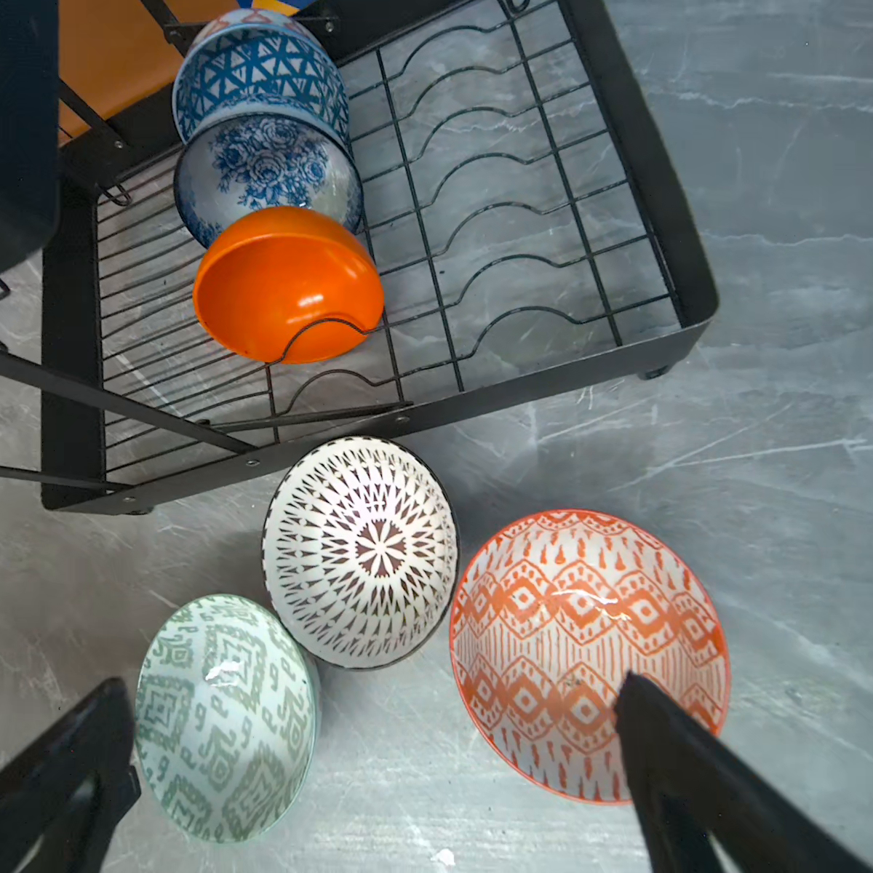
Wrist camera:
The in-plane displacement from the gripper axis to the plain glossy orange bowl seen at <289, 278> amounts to 5.0 centimetres to the left and 2.4 centimetres up.
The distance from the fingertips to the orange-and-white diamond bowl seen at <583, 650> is 21.2 centimetres.
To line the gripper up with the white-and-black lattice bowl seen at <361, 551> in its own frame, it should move 0.4 centimetres to the left and 11.9 centimetres down.
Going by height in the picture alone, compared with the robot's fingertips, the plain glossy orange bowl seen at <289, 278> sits higher.
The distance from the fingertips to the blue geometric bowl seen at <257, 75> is 31.6 centimetres.
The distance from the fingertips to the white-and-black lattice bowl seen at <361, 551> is 21.5 centimetres.
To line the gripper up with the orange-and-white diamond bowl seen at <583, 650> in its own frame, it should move 11.5 centimetres to the right and 13.2 centimetres down.
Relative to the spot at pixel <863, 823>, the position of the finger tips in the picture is higher.
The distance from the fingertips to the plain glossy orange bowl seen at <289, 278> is 26.1 centimetres.
